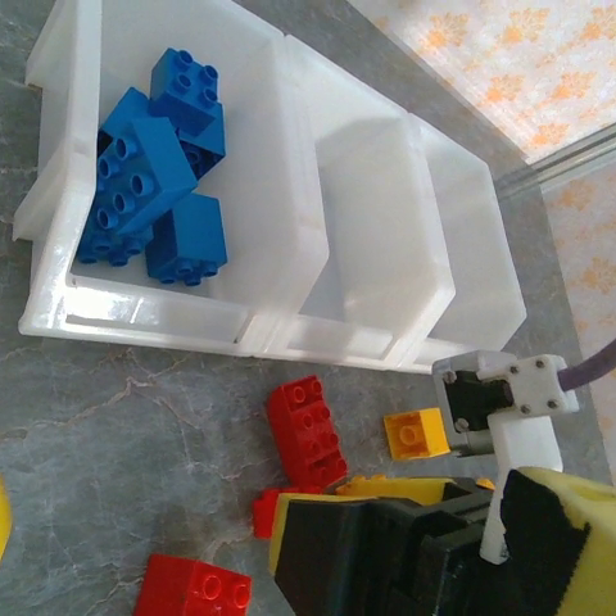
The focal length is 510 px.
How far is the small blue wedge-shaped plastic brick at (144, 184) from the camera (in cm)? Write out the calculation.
Real span ≈ 3.4 cm
Endpoints: (111, 145), (166, 211)
Span in the image = √((166 − 111)² + (211 − 145)²) = 86 px
Distance = focal length × real span ÷ span in the image = 510 × 3.4 ÷ 86 = 20.2 cm
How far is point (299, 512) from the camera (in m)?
0.213
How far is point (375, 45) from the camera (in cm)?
55.7
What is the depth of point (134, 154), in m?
0.199
